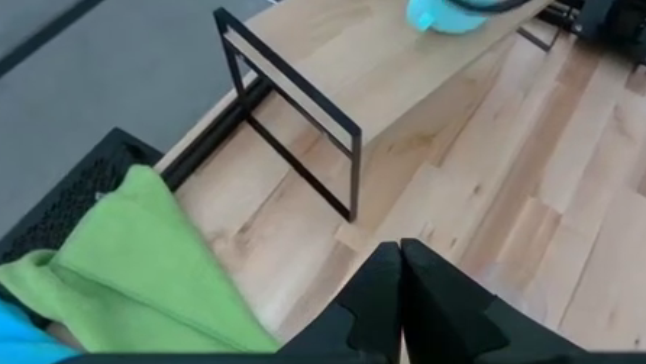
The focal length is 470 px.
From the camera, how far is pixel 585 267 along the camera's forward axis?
0.515 m

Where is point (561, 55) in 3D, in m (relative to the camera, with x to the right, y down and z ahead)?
(0.353, -0.187, 0.668)

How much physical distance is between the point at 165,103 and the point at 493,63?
1.325 meters

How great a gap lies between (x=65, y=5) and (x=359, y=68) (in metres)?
1.942

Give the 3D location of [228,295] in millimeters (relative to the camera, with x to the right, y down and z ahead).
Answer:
(-100, 120, 506)

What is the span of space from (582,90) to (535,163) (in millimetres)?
152

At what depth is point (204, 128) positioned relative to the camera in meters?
0.599

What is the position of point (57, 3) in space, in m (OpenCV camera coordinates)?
(-1.082, -0.728, 1.968)

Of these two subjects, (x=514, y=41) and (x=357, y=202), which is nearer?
(x=357, y=202)

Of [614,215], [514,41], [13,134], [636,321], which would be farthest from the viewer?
[13,134]

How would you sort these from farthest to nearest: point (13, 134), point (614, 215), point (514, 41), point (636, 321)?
point (13, 134) → point (514, 41) → point (614, 215) → point (636, 321)

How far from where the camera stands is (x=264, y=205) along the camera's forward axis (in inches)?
22.19

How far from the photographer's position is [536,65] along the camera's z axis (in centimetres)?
65.8

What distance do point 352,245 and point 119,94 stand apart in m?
1.473

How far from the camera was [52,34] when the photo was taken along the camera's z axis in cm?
188.9

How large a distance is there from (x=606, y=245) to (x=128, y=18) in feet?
6.302

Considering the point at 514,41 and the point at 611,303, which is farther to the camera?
the point at 514,41

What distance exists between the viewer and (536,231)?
53.8 cm

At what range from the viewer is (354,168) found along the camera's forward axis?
0.443 metres

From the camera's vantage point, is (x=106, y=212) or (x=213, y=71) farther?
(x=213, y=71)

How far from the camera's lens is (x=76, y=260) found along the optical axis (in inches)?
19.94

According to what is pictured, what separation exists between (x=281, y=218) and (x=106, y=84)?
1.468m

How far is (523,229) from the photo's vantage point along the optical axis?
54.0cm
